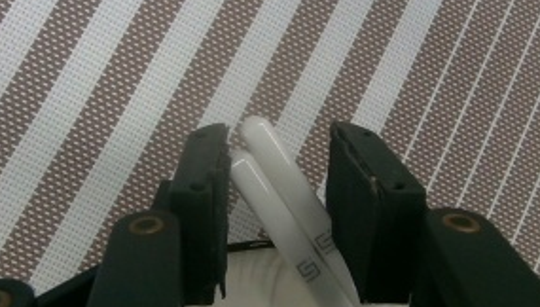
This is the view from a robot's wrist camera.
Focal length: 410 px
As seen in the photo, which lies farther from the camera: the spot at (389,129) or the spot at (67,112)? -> The spot at (389,129).
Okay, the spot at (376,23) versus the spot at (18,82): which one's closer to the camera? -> The spot at (18,82).
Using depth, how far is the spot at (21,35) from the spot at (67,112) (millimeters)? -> 28 mm.
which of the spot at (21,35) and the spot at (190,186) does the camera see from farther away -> The spot at (21,35).
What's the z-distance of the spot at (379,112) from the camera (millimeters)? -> 145 mm.
